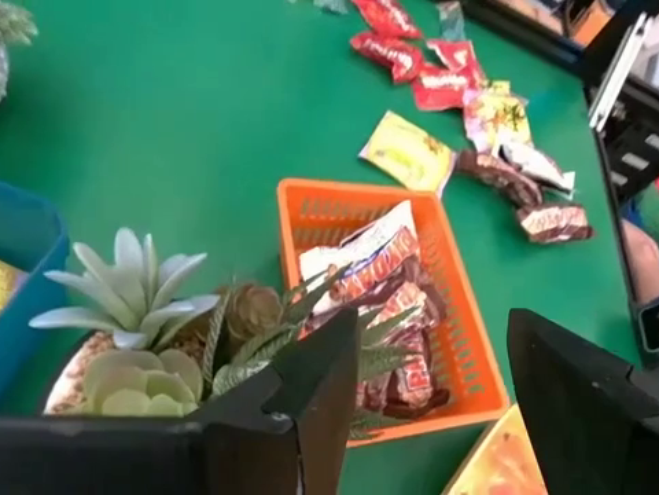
I'd like to know the distance between the spot at (x=269, y=356) and the small potted plant at pixel (x=151, y=316). Report lengths in millimeters. Leave out the unit.

48

I'd like to know the distance between the spot at (x=187, y=360) and the spot at (x=109, y=21). Report lengths in millimeters. Leave out the unit.

324

I'd like to know the distance between the spot at (x=382, y=278) and the spot at (x=651, y=256). Report lengths in millimeters. Leave out the unit.

506

